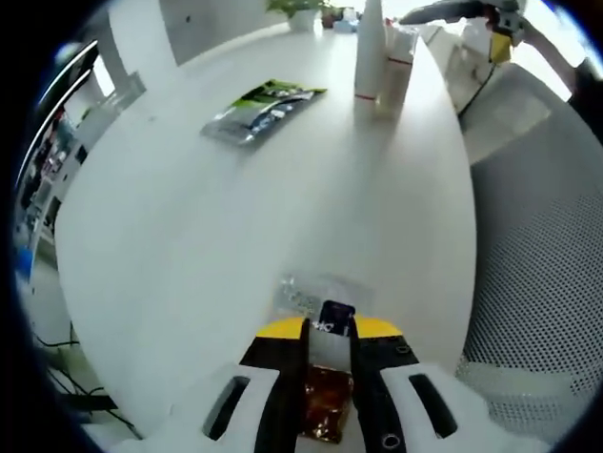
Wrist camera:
Prompt: Estimate depth: pixel [391, 100]. Give it in millimeters. No need to be exact. Reply in plain English.
Response: About 176 mm.

Prompt: Estimate how far from the lens pixel [445, 160] is. Give it in millimeters. No need to be exact. Reply in plain English.
Response: 169 mm or so.

Prompt: Range to the white round table at [235, 226], in millimeters? No need to be exact. Reply in plain English.
Response: Depth: 160 mm.

